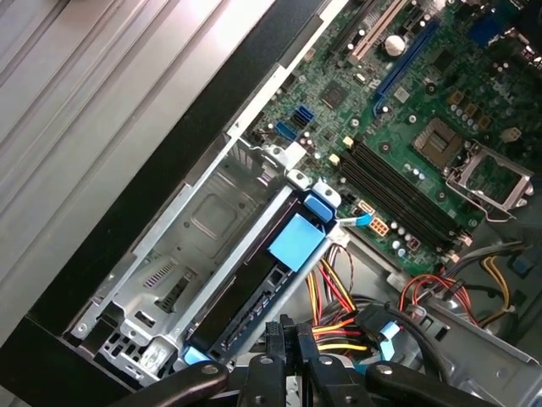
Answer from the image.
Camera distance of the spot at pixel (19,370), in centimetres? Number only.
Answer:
15.9
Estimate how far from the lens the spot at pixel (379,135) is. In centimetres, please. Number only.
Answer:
32.7
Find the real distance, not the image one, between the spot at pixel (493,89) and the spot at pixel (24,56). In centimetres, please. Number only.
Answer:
46.1
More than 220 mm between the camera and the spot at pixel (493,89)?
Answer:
yes
